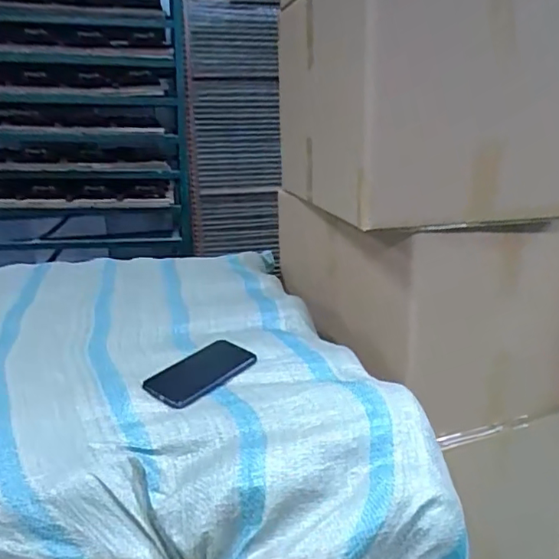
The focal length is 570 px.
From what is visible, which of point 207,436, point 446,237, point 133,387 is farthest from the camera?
point 446,237

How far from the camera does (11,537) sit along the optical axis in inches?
23.19

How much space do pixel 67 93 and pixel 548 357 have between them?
6.023 feet

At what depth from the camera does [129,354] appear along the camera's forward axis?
2.885ft

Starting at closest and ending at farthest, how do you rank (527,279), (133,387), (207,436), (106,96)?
1. (207,436)
2. (133,387)
3. (527,279)
4. (106,96)

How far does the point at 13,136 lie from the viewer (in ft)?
6.989

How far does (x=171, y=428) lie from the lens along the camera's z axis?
68.9 cm

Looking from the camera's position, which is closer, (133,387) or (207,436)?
(207,436)

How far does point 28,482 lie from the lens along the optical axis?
0.625 meters

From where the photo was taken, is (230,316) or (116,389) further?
(230,316)

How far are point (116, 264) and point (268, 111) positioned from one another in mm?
1246

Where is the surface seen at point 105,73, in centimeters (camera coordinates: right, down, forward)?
(-63.7, -75.2, 210.9)

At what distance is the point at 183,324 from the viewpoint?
94.1 centimetres

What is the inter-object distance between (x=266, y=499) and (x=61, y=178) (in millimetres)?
1770

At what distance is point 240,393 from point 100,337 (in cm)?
31.2

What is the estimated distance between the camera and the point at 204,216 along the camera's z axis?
2.386 m

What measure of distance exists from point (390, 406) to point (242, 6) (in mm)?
1701

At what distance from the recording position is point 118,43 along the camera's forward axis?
6.862 feet

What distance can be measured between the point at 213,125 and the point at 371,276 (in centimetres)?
145.2

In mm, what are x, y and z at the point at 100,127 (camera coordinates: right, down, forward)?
(-652, -554, 2102)

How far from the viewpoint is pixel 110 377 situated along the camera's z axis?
0.798 metres

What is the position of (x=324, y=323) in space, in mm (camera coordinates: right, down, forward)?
(93, 92, 1194)

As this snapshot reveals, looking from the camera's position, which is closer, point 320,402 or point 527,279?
point 320,402
